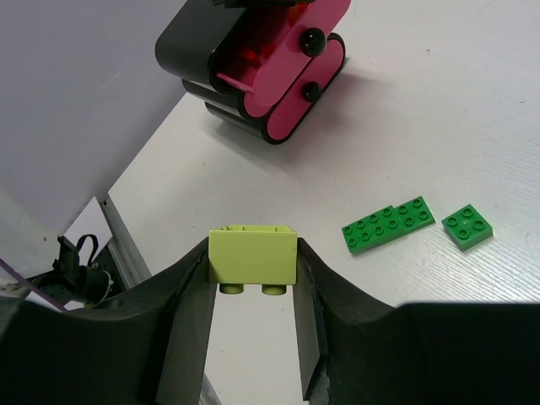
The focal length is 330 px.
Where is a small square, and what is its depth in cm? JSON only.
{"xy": [466, 225], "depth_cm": 31.7}
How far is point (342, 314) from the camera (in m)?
0.067
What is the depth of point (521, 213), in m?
0.312
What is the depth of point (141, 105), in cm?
79.7
